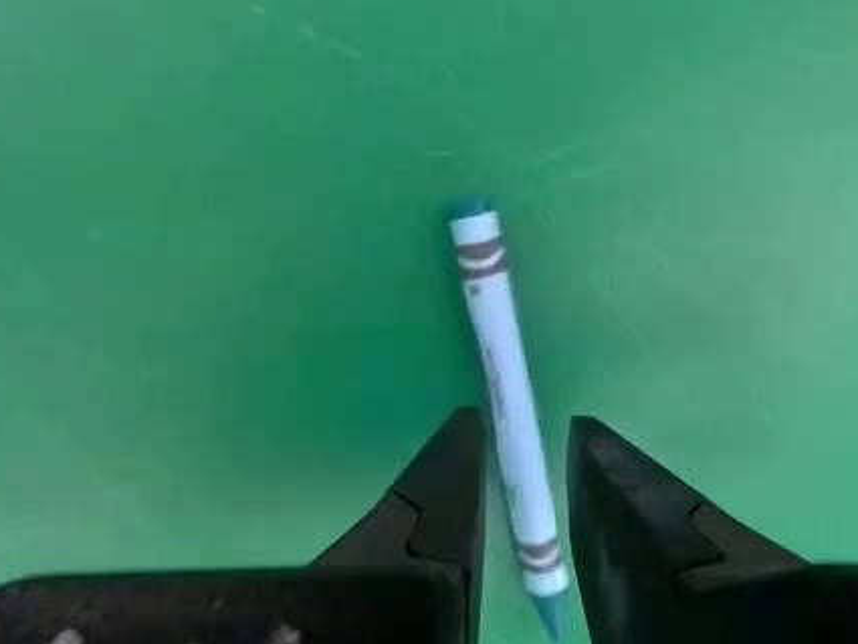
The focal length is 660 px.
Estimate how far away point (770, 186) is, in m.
0.134
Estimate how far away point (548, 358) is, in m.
0.135
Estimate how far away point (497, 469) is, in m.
0.135
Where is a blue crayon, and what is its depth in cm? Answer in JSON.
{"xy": [501, 380], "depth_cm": 12.7}
